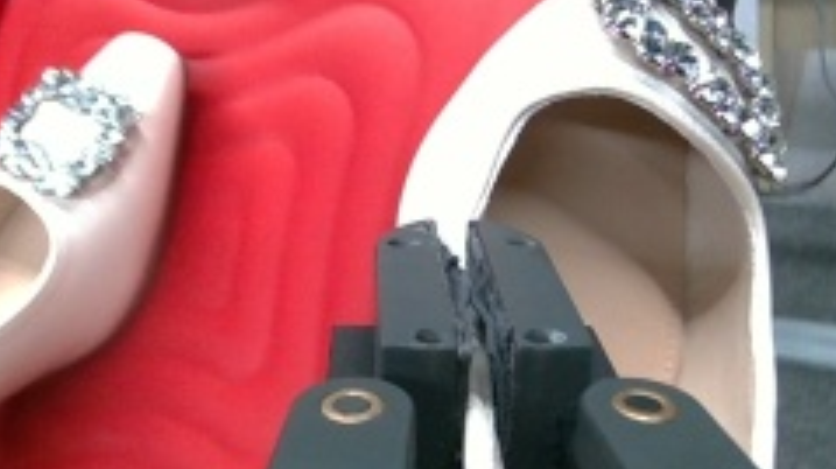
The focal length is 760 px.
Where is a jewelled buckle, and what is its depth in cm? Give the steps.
Location: (54, 145)
Edge pixels: (31, 182), (88, 86)
Apparent span = sqrt((88 - 31)^2 + (182 - 86)^2) = 112 px
Physical span: about 3.7 cm
Depth = focal length * physical span / apparent span = 760 * 3.7 / 112 = 25.1 cm
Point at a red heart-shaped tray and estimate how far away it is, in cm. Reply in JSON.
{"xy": [334, 1], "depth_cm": 25.6}
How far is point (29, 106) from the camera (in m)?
0.259
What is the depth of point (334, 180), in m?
0.240
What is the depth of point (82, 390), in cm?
26.9
